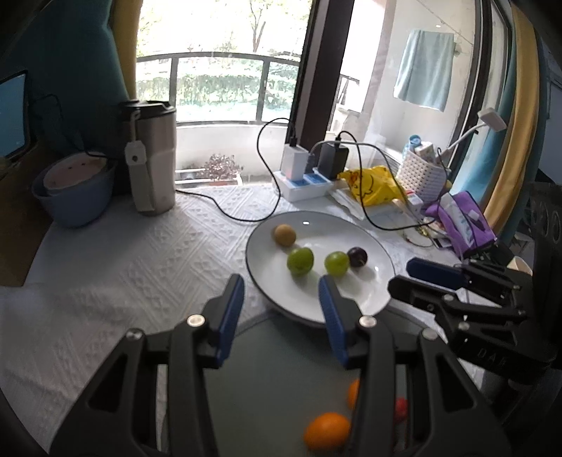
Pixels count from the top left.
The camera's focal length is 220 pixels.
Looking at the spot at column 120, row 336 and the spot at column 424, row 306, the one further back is the spot at column 120, row 336.
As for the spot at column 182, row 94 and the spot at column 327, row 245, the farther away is the spot at column 182, row 94.
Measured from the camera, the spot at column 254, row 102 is 66 in away.
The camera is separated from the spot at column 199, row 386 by 2 in.
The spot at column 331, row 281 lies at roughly 4 in from the camera.
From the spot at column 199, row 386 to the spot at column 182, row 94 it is 75 in.
